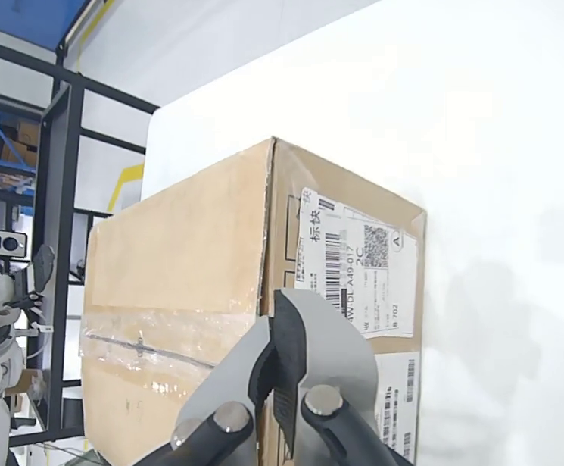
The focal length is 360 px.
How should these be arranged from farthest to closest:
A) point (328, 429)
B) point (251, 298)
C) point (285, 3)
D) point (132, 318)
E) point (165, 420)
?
1. point (285, 3)
2. point (132, 318)
3. point (165, 420)
4. point (251, 298)
5. point (328, 429)

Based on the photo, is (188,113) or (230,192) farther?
(188,113)

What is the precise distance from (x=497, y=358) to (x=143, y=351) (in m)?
0.245

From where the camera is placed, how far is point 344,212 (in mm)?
227

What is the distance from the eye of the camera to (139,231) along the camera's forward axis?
0.297 meters

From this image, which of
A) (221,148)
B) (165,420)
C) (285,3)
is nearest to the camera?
(165,420)

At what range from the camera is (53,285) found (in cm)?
41.1

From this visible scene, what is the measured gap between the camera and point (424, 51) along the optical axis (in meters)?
0.321

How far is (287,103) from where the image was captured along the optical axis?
45.1cm

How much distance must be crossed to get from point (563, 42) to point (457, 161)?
9.7 centimetres

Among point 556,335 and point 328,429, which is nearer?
point 328,429

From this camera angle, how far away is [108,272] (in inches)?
13.37

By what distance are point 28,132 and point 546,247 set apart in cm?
368.4

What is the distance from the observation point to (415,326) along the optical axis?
272 millimetres

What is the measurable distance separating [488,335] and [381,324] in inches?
3.05

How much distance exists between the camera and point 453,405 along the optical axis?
25.0cm

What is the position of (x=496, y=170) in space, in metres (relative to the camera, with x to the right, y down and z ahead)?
(0.150, -0.042, 0.260)

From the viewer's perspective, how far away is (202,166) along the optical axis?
589 millimetres

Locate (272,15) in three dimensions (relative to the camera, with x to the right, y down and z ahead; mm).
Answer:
(-43, -911, 1695)

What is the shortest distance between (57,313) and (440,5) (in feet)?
2.685

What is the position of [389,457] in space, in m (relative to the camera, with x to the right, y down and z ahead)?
(0.021, 0.045, 0.065)

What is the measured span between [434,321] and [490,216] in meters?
0.088

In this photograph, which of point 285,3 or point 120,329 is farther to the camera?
point 285,3
